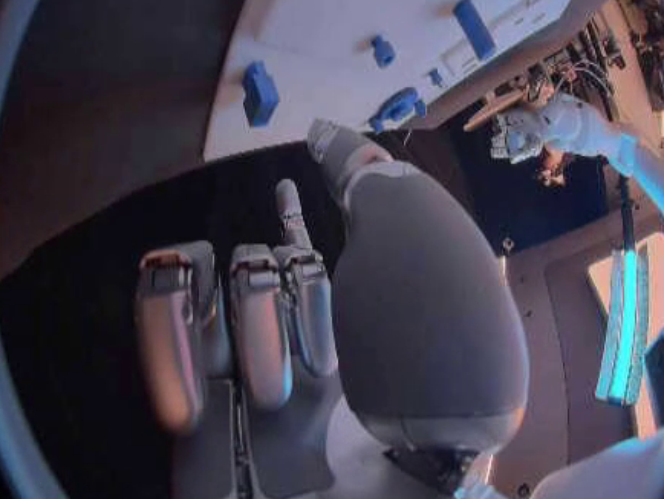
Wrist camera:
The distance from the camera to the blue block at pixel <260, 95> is 9.5 centimetres.
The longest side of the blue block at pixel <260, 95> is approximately 3.1 centimetres.
